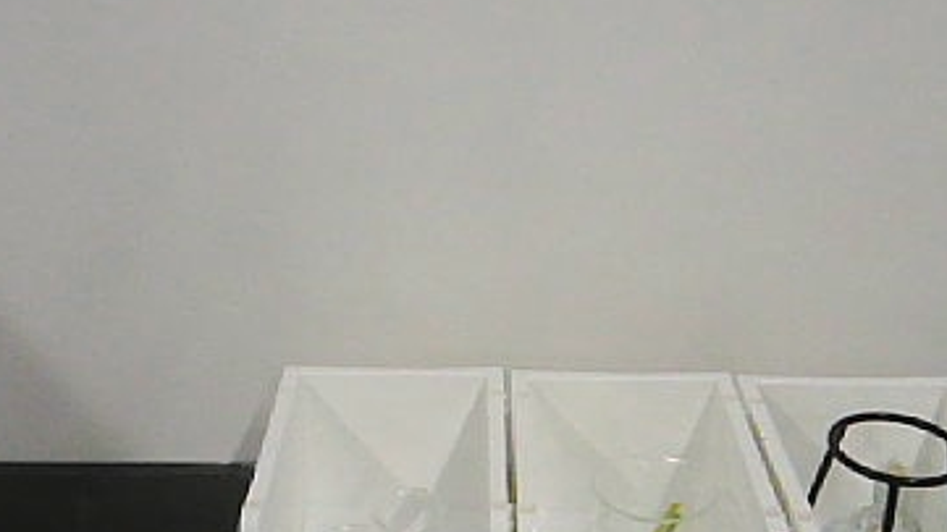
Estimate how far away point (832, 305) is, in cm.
94.1
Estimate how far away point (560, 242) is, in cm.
92.5
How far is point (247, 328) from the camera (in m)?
0.96
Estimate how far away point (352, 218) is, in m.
0.92
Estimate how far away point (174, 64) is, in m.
0.88
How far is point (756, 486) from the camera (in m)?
0.78
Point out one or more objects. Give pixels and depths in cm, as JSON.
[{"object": "small beaker in middle bin", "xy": [630, 494], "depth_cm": 91.1}, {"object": "black wire tripod stand", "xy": [843, 425], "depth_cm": 89.5}]
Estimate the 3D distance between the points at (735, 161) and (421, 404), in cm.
27.7
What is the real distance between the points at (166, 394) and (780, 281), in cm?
46.3
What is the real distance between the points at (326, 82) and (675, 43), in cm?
23.7
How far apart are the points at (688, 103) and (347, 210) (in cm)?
24.9
